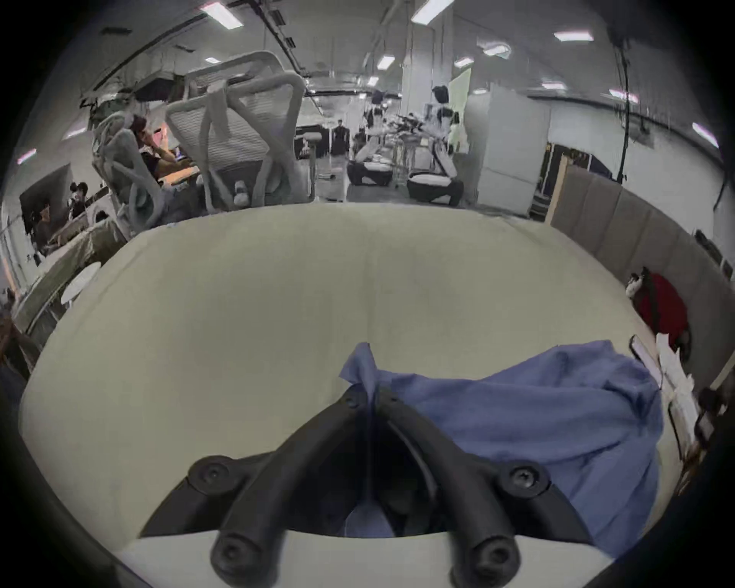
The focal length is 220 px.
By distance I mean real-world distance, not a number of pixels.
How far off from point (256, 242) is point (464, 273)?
1.543 feet

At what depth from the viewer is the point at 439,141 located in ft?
6.699

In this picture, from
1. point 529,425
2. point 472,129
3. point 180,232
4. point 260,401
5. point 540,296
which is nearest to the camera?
point 529,425

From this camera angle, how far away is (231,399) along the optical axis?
0.626 ft

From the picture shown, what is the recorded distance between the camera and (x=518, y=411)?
14.9 centimetres

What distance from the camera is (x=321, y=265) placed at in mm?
399

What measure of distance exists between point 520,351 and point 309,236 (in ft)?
1.600

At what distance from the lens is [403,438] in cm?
7.2

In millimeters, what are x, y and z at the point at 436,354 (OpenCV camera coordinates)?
(85, 75, 257)

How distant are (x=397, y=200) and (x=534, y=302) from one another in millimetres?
2408

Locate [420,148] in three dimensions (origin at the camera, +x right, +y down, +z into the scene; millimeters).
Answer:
(786, -2195, 2740)

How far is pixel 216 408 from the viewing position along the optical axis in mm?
178

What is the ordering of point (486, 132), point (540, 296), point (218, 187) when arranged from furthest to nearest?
point (486, 132) > point (218, 187) > point (540, 296)

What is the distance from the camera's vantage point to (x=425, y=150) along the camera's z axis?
2.729 m

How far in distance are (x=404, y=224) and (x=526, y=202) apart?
121.93 inches

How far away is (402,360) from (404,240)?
1.068 feet

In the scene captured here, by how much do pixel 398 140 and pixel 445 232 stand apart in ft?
10.507

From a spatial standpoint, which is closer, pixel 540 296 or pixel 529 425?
pixel 529 425

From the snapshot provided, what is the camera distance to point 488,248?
51.0cm

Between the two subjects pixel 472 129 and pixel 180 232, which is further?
pixel 472 129

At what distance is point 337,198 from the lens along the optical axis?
2.416 metres

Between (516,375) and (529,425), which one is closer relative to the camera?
(529,425)

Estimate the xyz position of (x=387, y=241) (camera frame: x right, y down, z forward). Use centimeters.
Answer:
(4.5, -12.2, 48.9)
